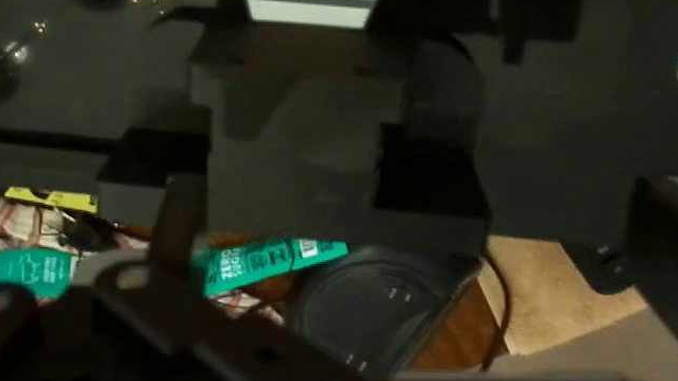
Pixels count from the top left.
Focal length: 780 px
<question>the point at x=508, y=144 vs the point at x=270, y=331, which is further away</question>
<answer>The point at x=508, y=144.</answer>
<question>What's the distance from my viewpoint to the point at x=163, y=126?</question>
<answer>233 millimetres.</answer>
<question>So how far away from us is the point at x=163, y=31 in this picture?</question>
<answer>217 millimetres.</answer>
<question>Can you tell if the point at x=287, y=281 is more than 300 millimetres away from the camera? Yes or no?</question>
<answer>Yes.</answer>
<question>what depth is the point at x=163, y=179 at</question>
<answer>202 millimetres.</answer>
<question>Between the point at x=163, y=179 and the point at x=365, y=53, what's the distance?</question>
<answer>62 millimetres.</answer>
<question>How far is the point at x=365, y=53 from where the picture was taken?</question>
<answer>201 millimetres.</answer>
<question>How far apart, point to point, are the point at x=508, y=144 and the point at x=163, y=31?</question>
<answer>107 millimetres.</answer>
